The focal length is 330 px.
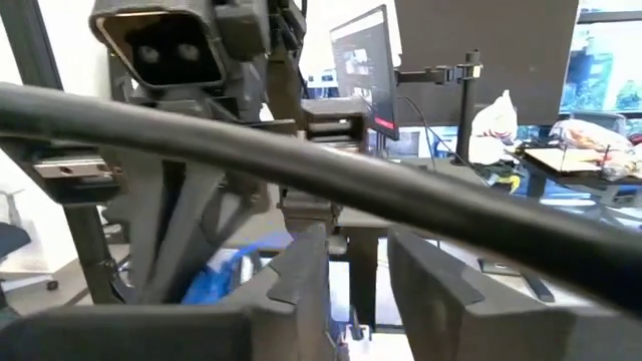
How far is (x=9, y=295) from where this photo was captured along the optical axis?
212.3 centimetres

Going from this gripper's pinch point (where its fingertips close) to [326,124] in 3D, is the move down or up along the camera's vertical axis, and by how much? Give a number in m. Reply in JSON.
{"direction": "up", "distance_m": 0.047}

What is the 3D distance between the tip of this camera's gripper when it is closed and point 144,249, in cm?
8.3

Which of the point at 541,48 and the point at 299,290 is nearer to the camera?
the point at 299,290

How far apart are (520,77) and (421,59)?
0.89m

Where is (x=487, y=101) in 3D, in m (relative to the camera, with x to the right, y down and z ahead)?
(1.441, -0.720, 2.908)

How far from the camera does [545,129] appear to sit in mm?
2965

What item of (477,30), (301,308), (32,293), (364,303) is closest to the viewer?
(301,308)

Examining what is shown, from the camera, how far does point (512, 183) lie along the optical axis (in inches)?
104.09

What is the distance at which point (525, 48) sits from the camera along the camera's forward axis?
277.7 cm

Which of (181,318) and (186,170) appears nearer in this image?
(181,318)

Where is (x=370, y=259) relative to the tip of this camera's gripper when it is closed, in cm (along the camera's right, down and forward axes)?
(10.3, 18.3, 73.6)

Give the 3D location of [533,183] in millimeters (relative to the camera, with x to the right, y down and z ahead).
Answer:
(1437, 9, 2245)

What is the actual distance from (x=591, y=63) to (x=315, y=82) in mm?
2529

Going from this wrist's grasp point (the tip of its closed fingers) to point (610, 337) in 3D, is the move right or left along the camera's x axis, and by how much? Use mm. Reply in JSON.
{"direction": "right", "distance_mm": 21}

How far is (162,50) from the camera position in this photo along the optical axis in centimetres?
14.3

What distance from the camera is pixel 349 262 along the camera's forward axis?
0.85 meters

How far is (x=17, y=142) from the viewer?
15.5 centimetres

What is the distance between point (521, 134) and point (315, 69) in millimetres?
1992

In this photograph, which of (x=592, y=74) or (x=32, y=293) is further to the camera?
(x=592, y=74)

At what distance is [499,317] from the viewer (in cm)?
4.8

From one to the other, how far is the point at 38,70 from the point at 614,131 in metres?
2.54

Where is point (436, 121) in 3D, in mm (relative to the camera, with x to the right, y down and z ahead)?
(1013, -552, 2987)

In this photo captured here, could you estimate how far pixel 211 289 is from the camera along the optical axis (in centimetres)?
13.0

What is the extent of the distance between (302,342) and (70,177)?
0.17 meters

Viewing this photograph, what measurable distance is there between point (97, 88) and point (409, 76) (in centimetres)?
261.1

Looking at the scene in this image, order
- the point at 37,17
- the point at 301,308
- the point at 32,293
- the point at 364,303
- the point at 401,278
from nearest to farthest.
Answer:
the point at 301,308 → the point at 401,278 → the point at 37,17 → the point at 364,303 → the point at 32,293
